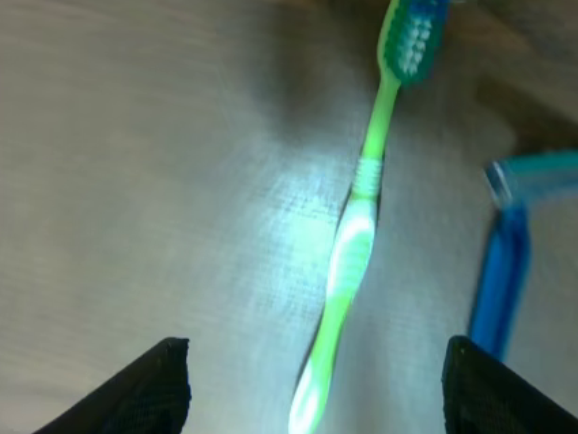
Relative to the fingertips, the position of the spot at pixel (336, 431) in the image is lower.
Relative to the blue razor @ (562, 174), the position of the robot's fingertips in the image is lower.
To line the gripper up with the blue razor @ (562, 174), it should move 8 centimetres to the right and 2 centimetres up.
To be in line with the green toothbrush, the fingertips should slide 3 centimetres to the right.
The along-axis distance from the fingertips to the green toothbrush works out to 5 centimetres.
